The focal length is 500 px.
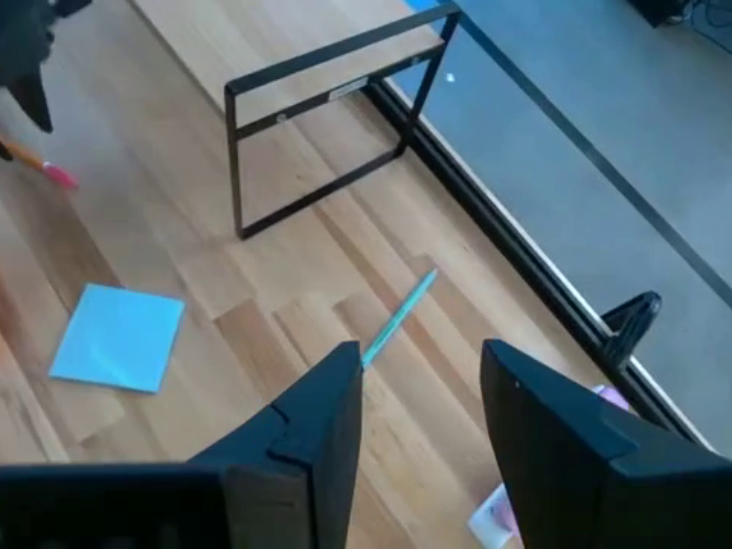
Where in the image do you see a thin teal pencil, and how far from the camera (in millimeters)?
[395,316], 456 millimeters

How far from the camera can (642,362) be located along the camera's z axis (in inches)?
65.09

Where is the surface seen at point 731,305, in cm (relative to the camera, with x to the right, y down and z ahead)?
(141.2, 12.1, 185.3)

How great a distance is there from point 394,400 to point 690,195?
7.137 ft

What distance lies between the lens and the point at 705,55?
2.534 m

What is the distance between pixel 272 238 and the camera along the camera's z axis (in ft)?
1.528

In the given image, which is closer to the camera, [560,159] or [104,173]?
[104,173]

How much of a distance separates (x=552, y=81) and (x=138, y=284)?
221.4 cm

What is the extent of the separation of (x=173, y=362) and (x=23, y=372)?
10.4cm

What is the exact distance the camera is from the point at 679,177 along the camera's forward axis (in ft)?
6.882

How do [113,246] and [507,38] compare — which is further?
[507,38]

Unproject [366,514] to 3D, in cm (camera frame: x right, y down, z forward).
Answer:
(0.1, 18.7, 38.2)

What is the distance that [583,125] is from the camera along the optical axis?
82.57 inches

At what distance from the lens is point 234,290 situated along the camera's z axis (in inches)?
17.14

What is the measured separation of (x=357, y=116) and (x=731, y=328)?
1.906m

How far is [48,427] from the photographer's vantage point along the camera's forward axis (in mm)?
360

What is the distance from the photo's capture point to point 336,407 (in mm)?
73

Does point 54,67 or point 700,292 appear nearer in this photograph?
point 54,67
